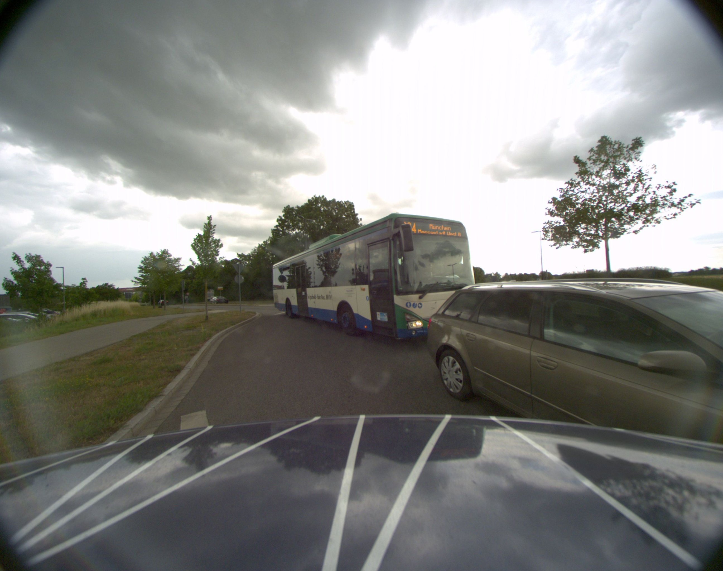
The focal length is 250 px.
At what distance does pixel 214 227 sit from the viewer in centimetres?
1289

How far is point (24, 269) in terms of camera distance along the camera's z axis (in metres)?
20.0

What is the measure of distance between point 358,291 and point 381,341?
141 centimetres

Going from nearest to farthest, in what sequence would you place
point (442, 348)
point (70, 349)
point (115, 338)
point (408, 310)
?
point (442, 348) → point (408, 310) → point (70, 349) → point (115, 338)

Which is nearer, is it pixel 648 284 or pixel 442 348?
pixel 442 348

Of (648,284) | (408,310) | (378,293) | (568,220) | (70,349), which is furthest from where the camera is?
(568,220)

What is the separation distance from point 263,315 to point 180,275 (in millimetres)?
15288

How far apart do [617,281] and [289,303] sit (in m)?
15.8

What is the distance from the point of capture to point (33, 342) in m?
9.35

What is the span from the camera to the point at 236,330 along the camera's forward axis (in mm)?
10534

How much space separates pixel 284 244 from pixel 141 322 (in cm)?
2260

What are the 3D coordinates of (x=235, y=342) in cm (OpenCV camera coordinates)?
(-405, 172, 807)

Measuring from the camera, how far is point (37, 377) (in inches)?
197

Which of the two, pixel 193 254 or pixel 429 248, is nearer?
pixel 429 248

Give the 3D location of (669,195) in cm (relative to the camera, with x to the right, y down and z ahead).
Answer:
(1398, -424, 1156)

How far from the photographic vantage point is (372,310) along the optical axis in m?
6.19

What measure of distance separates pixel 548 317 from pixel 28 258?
111ft

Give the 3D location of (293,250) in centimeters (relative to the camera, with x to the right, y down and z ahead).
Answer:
(-966, -523, 3519)

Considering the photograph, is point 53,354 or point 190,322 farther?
point 190,322

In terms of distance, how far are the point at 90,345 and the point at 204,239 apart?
19.8 feet

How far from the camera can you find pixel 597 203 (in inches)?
536

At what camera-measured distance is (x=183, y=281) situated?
22.1m

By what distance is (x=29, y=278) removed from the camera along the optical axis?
20669 mm
